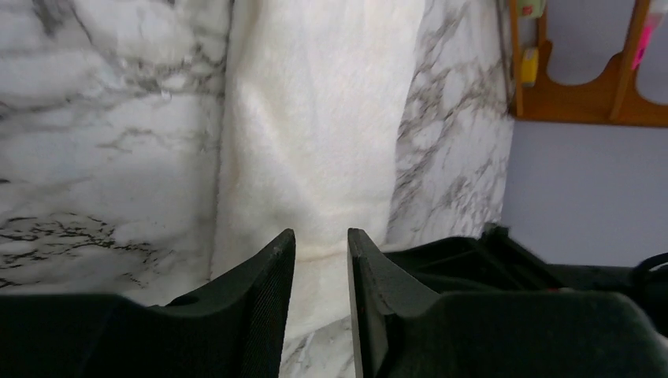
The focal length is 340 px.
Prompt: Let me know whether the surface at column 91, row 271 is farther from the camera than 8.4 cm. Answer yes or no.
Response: Yes

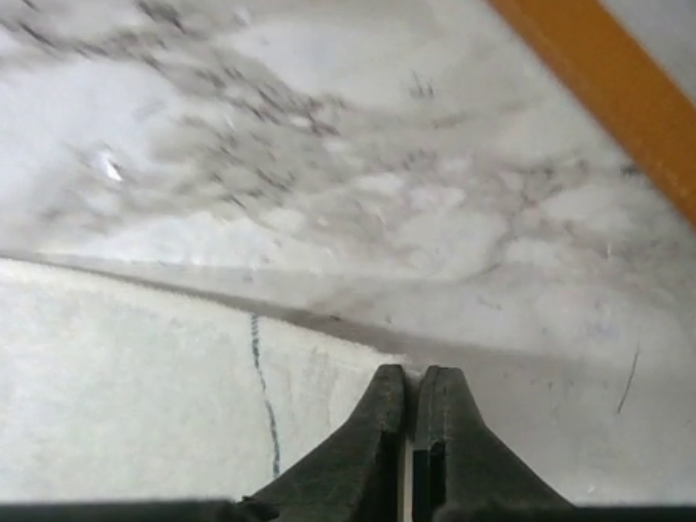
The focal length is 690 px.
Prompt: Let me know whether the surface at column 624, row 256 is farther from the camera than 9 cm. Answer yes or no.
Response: Yes

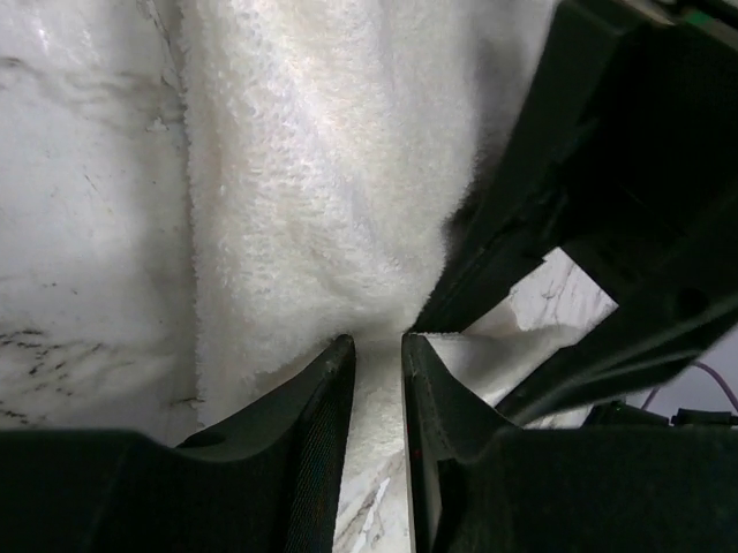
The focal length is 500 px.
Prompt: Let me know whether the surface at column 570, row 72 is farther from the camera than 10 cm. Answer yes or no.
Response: Yes

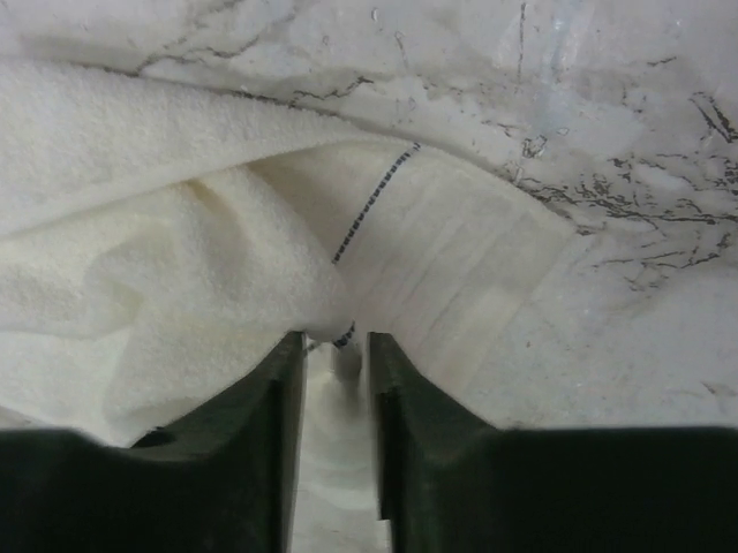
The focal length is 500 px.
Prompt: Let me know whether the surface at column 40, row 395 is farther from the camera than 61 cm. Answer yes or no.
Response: No

